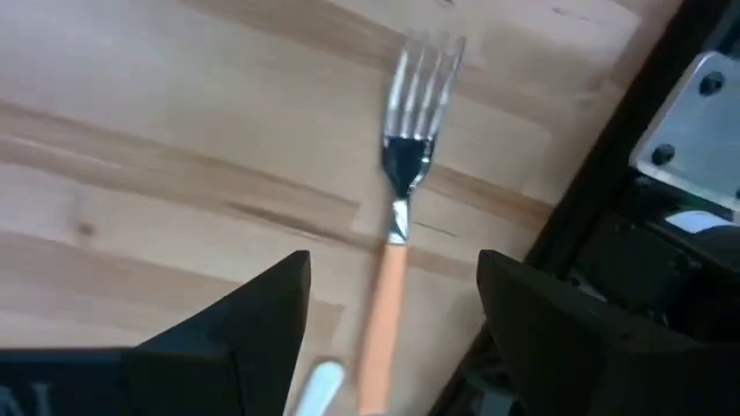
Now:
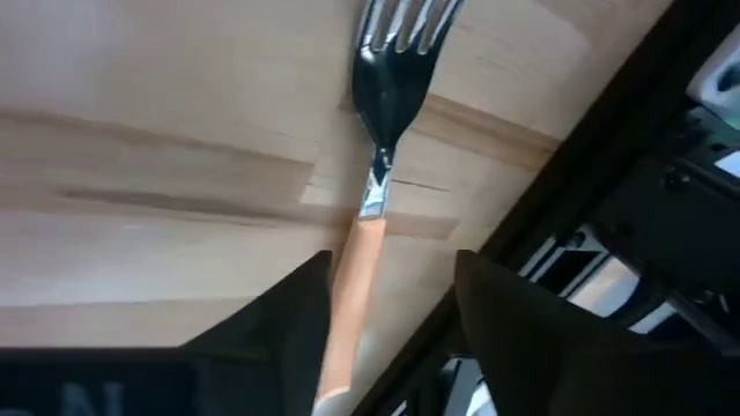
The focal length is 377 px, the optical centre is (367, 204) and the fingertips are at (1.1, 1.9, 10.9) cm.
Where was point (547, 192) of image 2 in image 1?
[545, 243]
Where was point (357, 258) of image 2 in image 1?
[388, 274]
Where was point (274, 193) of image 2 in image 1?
[333, 220]
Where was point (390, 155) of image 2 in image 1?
[406, 200]
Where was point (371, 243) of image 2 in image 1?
[398, 263]
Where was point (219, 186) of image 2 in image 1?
[301, 210]
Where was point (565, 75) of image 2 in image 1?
[541, 156]
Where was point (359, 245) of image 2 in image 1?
[389, 264]
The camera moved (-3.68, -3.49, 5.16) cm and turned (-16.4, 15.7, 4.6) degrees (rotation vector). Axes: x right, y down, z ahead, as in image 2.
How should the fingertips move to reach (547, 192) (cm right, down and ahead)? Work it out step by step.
In image 1: (545, 243)
Lens distortion: small
Without the rotation = (545, 243) rotated by (16.4, -15.7, -4.6) degrees = (430, 125)
Disparity in x = 430 - 547 = -117 px
Pixels from centre = 430 - 367 = 63 px
Depth = (focal length * move right - pixels from centre * move ahead) / disparity = (377 * (-3.68) - 63 * 5.16) / (-117) = (-1387.36 - 325.08) / (-117) = -1712.44 / (-117) = 14.6 cm
Right of the camera = (x - centre x) * depth / focal length = (547 - 367) * 14.6 / 377 = 7.0 cm
Down from the camera = (y - centre y) * depth / focal length = (192 - 204) * 14.6 / 377 = -0.5 cm
Offset = (right, down, depth) - fingertips = (7.0, -0.5, 14.6) - (1.1, 1.9, 10.9) = (5.9, -2.4, 3.7) cm
Between the fingers? no
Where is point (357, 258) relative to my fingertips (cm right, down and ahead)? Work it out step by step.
In image 1: (388, 274)
Lens distortion: small
Without the rotation = (388, 274) rotated by (16.4, -15.7, -4.6) degrees = (284, 167)
Disparity in y = 167 - 258 = -91 px
Pixels from centre = 167 - 204 = -37 px
Depth = (focal length * move down - pixels from centre * move ahead) / disparity = (377 * (-3.49) - (-37) * 5.16) / (-91) = (-1315.73 - (-190.92)) / (-91) = -1124.81 / (-91) = 12.4 cm
Right of the camera = (x - centre x) * depth / focal length = (357 - 367) * 12.4 / 377 = -0.3 cm
Down from the camera = (y - centre y) * depth / focal length = (258 - 204) * 12.4 / 377 = 1.8 cm
Offset = (right, down, depth) - fingertips = (-0.3, 1.8, 12.4) - (1.1, 1.9, 10.9) = (-1.4, -0.1, 1.5) cm
Between the fingers? maybe
